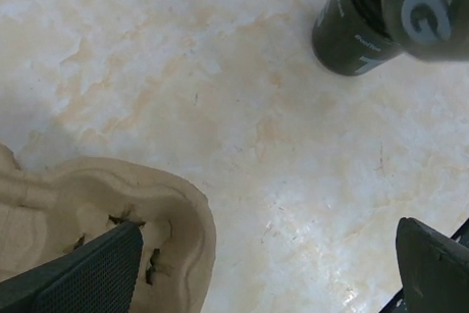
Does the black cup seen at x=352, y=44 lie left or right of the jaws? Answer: right
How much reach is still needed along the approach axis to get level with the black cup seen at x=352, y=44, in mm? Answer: 210
